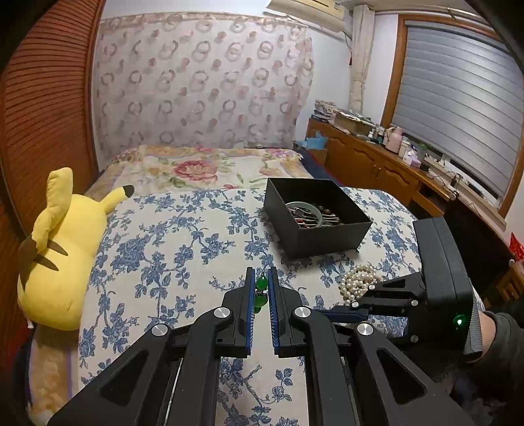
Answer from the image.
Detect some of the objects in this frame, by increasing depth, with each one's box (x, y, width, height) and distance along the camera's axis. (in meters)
- floral bedspread: [78, 188, 343, 238], 0.236 m
- black box: [264, 178, 107, 81], 0.242 m
- floral bedspread: [86, 145, 225, 56], 0.984 m
- wooden cabinet: [375, 160, 44, 46], 1.293 m
- pink thermos: [384, 127, 19, 27], 1.365 m
- wooden cabinet: [346, 144, 36, 45], 1.527 m
- wooden cabinet: [325, 137, 26, 49], 1.820 m
- blue plastic bag: [296, 131, 32, 19], 1.887 m

